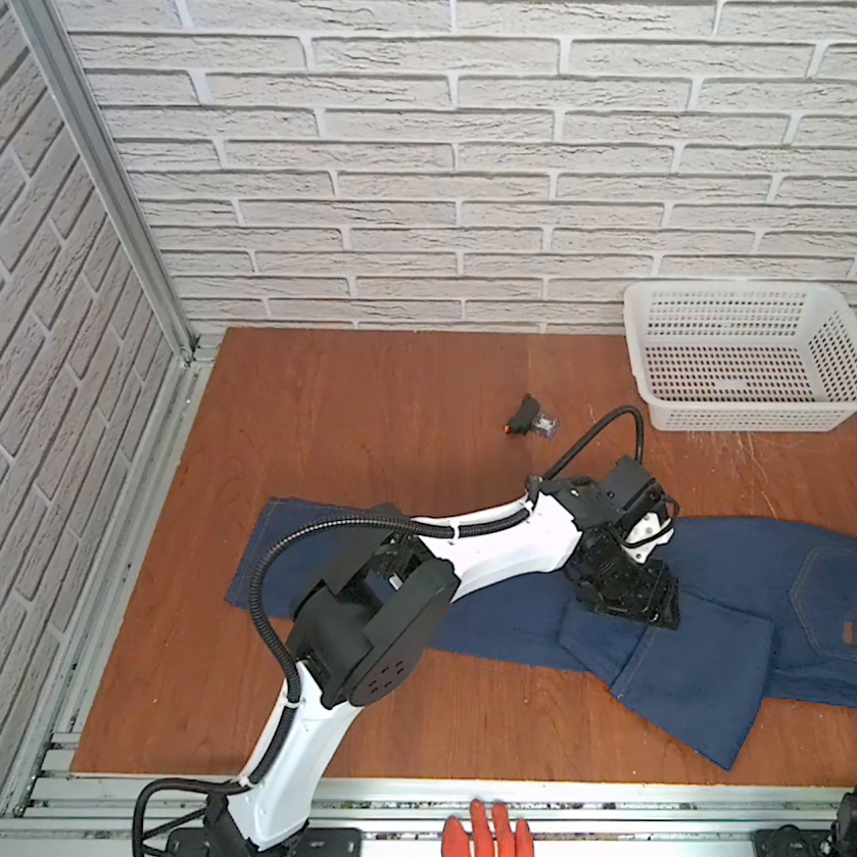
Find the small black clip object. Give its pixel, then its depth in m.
(527, 419), 1.121 m
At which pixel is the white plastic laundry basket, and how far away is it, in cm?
(703, 355), 123.4 cm
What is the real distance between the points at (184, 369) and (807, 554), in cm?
102.2
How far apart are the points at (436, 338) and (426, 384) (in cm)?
10.5
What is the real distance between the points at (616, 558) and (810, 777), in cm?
33.2
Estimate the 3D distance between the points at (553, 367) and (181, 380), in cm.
62.5
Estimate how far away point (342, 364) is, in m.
1.221
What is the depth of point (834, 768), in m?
0.828
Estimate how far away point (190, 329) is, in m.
1.254
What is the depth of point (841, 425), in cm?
111.7
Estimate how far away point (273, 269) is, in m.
1.173
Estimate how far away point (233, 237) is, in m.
1.126
